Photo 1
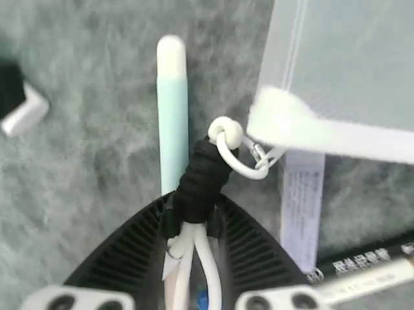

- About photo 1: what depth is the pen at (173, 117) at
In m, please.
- 0.119 metres.
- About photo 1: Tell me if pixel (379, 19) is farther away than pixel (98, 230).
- No.
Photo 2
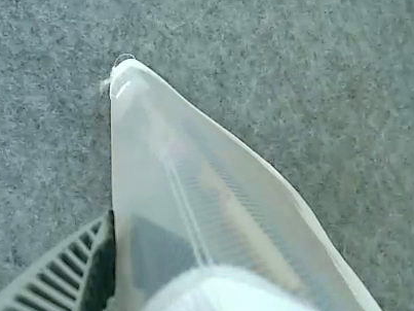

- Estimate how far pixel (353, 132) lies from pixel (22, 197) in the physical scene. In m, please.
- 0.212 metres.
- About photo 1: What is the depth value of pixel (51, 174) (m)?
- 0.134 metres.
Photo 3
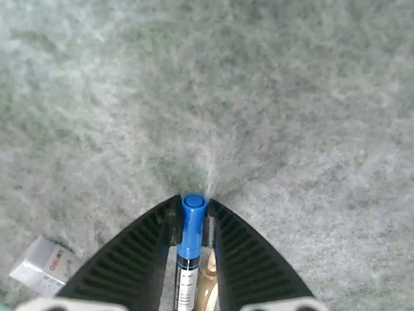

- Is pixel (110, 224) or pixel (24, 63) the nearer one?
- Pixel (24, 63).
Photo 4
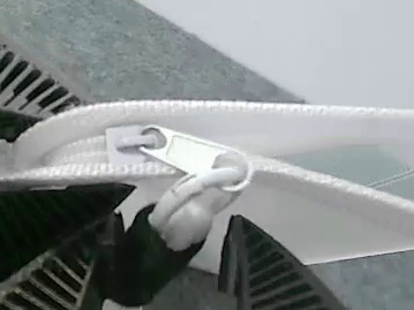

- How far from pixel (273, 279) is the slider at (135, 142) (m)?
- 0.057 metres.
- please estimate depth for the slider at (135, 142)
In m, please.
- 0.142 metres.
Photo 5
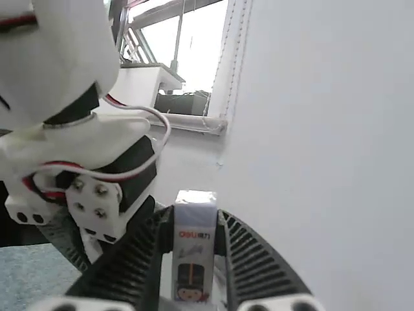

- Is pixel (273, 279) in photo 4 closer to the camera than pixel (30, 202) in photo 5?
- Yes.
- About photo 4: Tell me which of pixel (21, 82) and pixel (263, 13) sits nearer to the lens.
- Pixel (21, 82).
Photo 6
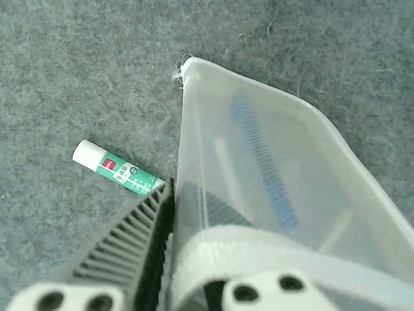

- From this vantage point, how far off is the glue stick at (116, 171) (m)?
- 0.237 metres.
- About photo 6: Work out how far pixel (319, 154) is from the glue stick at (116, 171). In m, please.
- 0.175 metres.
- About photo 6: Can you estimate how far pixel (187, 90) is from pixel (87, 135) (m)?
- 0.093 metres.
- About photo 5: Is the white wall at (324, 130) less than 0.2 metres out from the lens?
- No.
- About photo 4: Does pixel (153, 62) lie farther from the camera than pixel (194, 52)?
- No.
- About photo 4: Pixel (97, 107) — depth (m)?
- 0.141 metres.
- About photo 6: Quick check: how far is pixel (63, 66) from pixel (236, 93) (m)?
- 0.146 metres.
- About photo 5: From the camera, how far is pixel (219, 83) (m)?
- 0.633 metres.
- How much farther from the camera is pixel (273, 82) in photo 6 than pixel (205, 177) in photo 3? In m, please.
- 0.142 metres.
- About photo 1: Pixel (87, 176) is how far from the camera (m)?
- 0.133 metres.
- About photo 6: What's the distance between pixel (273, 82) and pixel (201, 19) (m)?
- 0.084 metres.
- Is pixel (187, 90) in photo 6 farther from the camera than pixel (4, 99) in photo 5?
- Yes.
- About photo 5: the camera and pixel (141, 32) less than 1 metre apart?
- No.
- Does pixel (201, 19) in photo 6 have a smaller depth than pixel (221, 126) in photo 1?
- No.
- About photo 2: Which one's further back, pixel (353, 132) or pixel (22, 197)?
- Pixel (353, 132).
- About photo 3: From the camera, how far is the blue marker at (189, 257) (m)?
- 0.125 metres.
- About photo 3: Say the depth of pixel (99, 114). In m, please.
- 0.108 metres.
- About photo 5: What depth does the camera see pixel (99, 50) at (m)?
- 0.106 metres.
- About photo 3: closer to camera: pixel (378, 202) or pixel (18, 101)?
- Pixel (18, 101).
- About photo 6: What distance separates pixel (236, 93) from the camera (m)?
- 0.251 metres.
